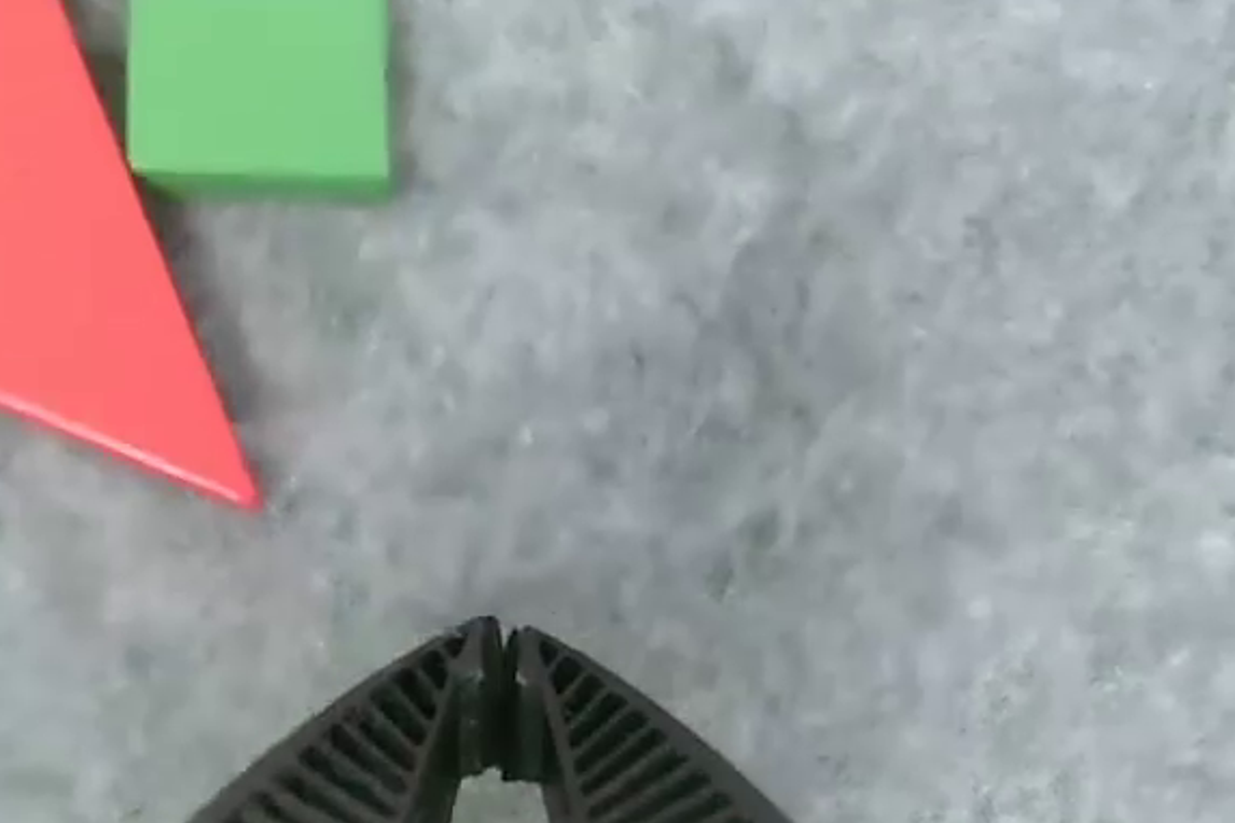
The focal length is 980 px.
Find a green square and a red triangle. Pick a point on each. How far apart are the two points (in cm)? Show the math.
Green square: pixel (257, 74), depth ≈ 13.7 cm
Red triangle: pixel (22, 289), depth ≈ 12.7 cm
Offset in the image plane ≈ 4.2 cm
Depth offset = 13.7 - 12.7 = 1.0 cm
Straight-line distance = sqrt(offset in the image plane^2 + depth offset^2) = sqrt(4.2^2 + 1.0^2) = 4.3 cm
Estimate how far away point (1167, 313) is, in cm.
18.0
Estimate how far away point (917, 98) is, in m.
0.172
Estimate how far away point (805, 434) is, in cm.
15.9
